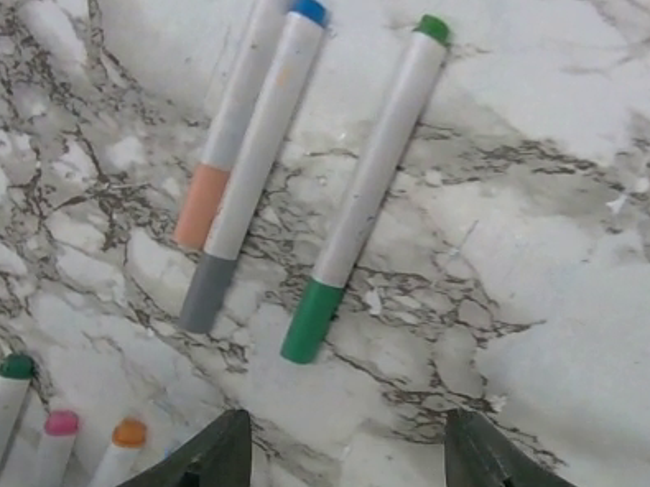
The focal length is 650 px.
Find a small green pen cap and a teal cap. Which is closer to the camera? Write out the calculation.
Small green pen cap: at (18, 367), depth: about 26.2 cm
Teal cap: at (318, 305), depth: about 22.4 cm
Depths: 22.4 < 26.2
Closer to the camera: teal cap
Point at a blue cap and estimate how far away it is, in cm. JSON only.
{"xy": [306, 5], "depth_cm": 21.2}
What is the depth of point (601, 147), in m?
0.204
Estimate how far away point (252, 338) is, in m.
0.242
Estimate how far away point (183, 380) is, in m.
0.252
